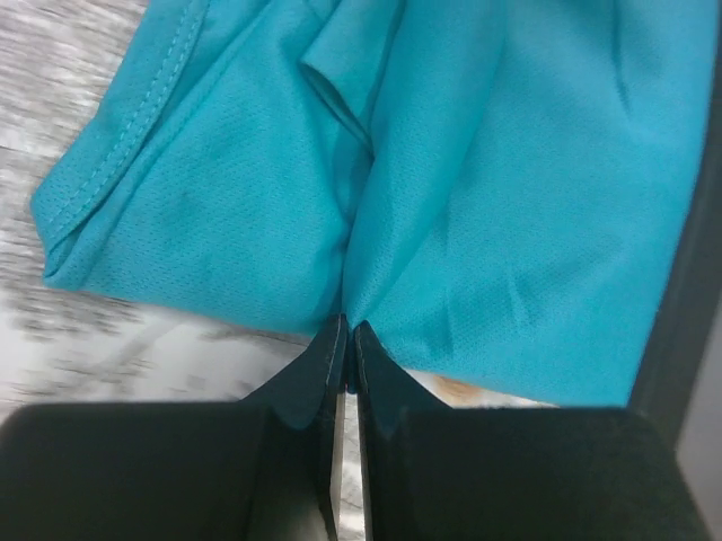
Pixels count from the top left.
What's the depth to the teal t-shirt near 508,225? Answer: About 16.0 cm.
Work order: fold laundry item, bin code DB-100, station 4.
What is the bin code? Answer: DB-100
How far would I have to move to get from the teal t-shirt near 508,225 to the spot at 316,277 in a straight line? Answer: About 7.3 cm.
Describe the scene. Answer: A piece of teal fabric with a stitched hem lies bunched and folded on a mottled white and grey surface. Two dark gripper fingers reach in from the bottom and meet at the edge of the cloth. A dark strip runs along the right side of the view.
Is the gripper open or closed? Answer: Closed
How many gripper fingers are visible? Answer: Two
